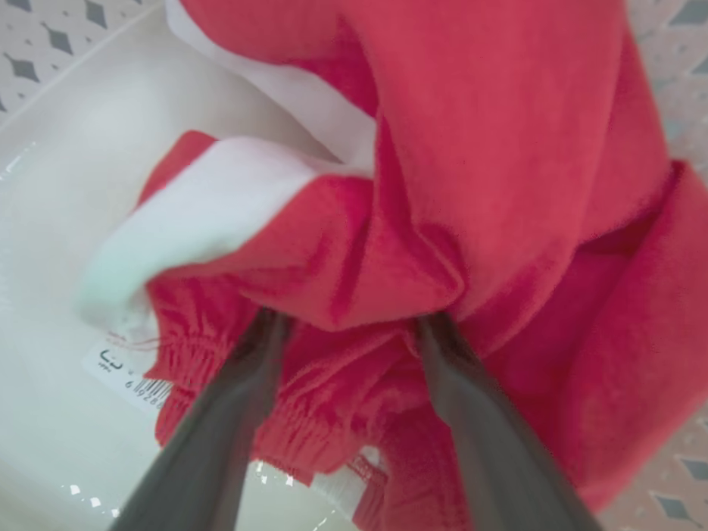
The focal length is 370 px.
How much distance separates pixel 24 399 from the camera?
0.415 feet

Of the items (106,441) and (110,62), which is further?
(106,441)

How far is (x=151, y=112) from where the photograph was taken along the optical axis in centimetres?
12.4

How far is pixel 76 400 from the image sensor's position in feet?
0.430

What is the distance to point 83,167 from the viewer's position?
11.9 centimetres

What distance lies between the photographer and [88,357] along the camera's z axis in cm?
13.0

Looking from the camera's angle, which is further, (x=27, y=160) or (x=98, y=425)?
(x=98, y=425)

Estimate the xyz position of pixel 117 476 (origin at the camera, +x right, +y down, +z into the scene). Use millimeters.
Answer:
(-89, 79, 139)

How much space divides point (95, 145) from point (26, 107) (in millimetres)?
20

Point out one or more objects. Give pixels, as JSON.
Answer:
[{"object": "red clothing", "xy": [519, 185]}]

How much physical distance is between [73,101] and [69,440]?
11.7 cm

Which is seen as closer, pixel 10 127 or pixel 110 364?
pixel 10 127

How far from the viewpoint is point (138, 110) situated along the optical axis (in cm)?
12.2

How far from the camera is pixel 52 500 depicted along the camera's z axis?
0.441ft

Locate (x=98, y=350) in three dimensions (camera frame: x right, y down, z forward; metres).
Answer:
(-0.090, 0.030, 0.131)

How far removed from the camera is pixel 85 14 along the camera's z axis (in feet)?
0.324

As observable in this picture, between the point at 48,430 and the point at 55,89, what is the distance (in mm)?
116

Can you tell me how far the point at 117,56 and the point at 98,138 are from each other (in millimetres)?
27
